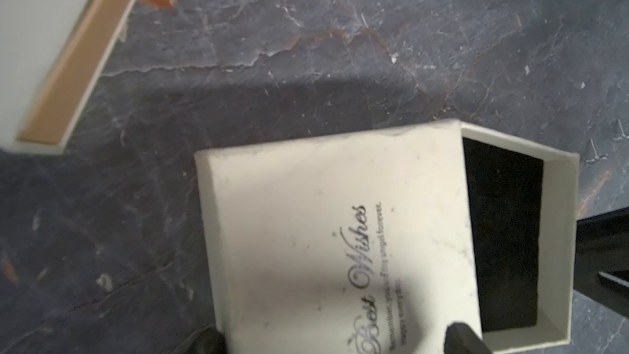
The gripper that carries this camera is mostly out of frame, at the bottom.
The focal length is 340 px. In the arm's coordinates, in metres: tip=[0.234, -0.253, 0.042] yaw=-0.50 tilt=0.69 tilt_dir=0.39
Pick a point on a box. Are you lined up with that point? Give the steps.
Box: pixel (317, 249)
Where the gripper would land, going straight down: (333, 347)
Error right in the image ≈ -0.008 m
Error up in the image ≈ 0.027 m
Image right, in the arm's axes = (cos(yaw), sin(yaw)) = (cos(-0.50), sin(-0.50)) = (0.878, -0.479)
Image up, in the arm's axes = (-sin(yaw), cos(yaw)) = (0.479, 0.878)
Move = error right * image right + error up * image up = -0.008 * (0.878, -0.479) + 0.027 * (0.479, 0.878) = (0.006, 0.028) m
Target = tip + move = (0.234, -0.253) + (0.006, 0.028) = (0.240, -0.225) m
Length of the move = sqrt(0.006^2 + 0.028^2) = 0.029 m
Lined up (within 0.02 m)? 0.029 >= 0.02, so no
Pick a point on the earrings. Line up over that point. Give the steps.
Earrings: pixel (595, 154)
Where the gripper would land, going straight down: (333, 347)
Error right in the image ≈ 0.197 m
Error up in the image ≈ 0.055 m
Image right, in the arm's axes = (cos(yaw), sin(yaw)) = (cos(-0.50), sin(-0.50)) = (0.878, -0.479)
Image up, in the arm's axes = (-sin(yaw), cos(yaw)) = (0.479, 0.878)
Move = error right * image right + error up * image up = 0.197 * (0.878, -0.479) + 0.055 * (0.479, 0.878) = (0.199, -0.046) m
Target = tip + move = (0.234, -0.253) + (0.199, -0.046) = (0.433, -0.299) m
Length of the move = sqrt(0.199^2 + (-0.046)^2) = 0.204 m
Already lined up (within 0.02 m)? 0.204 >= 0.02, so no
